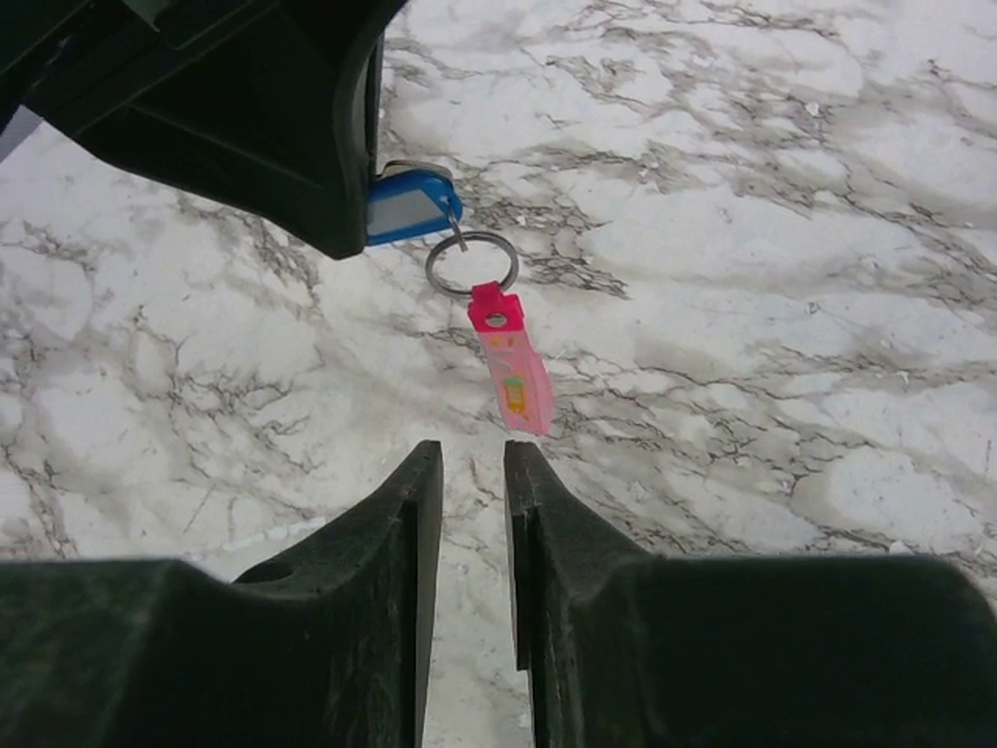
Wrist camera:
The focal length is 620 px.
Q1. For alignment with the tiny blue-headed key @ x=413, y=201, is a left correction of the hand required?
1: No
2: Yes
A1. 2

Q2. From fingertips to the pink tag @ x=503, y=318, what's the distance?
1: 3 inches
2: 6 inches
A2. 1

Q3. Along the direction of approach, how far does the tiny blue-headed key @ x=413, y=201 lie ahead of the tips?
1: 2 inches
2: 4 inches
3: 3 inches
4: 5 inches
A3. 3

